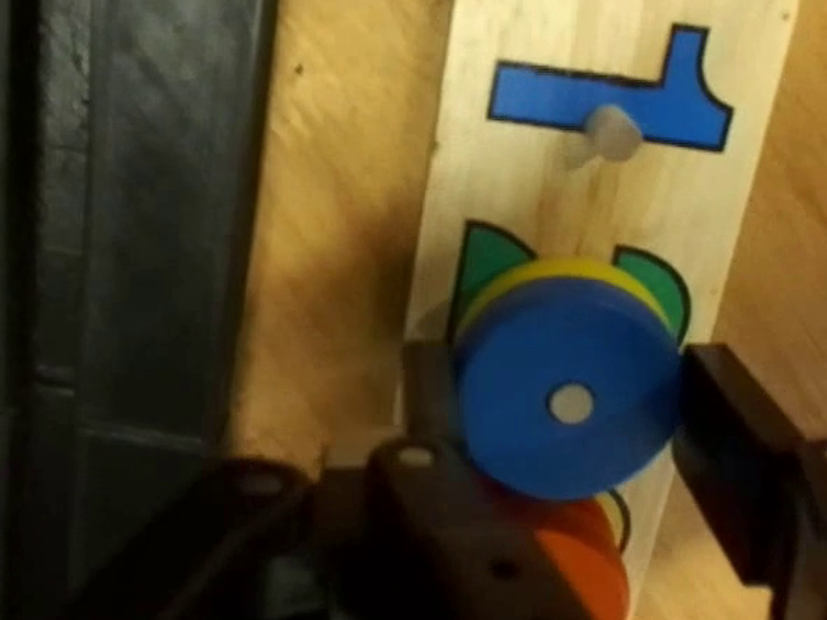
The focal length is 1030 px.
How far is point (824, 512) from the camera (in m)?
0.110
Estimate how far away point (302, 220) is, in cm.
18.6
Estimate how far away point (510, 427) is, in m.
0.159
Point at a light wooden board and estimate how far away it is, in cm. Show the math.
Position in the image: (557, 7)
Opposite edges: (435, 135), (752, 183)
Size in the image = √((752 - 435)² + (183 - 135)²) = 321 px
Actual size ≈ 5.4 cm
Distance from the camera = focal length · actual size / size in the image = 1030 · 5.4 / 321 = 17.3 cm
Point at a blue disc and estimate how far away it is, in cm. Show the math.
Position in the image: (564, 347)
Opposite edges: (559, 278), (581, 498)
Size in the image = √((581 - 559)² + (498 - 278)²) = 221 px
Actual size ≈ 3.6 cm
Distance from the camera = focal length · actual size / size in the image = 1030 · 3.6 / 221 = 16.8 cm
